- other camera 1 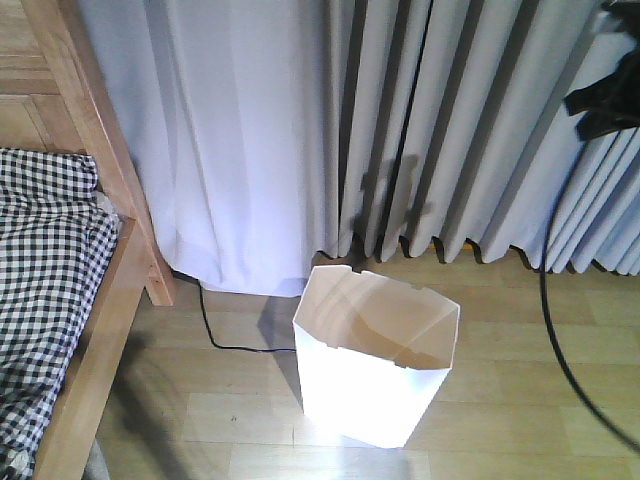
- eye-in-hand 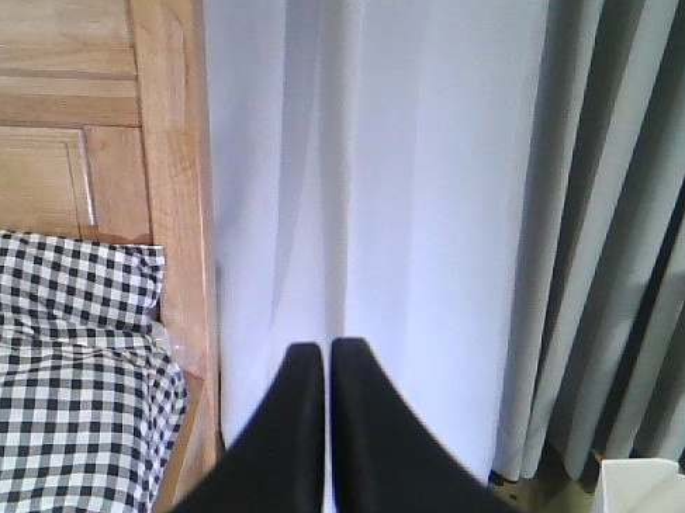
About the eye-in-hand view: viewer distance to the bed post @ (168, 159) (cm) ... 76.0
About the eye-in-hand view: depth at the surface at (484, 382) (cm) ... 99.9
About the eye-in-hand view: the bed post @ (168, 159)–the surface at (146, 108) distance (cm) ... 6.0
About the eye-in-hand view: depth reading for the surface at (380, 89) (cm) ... 80.8
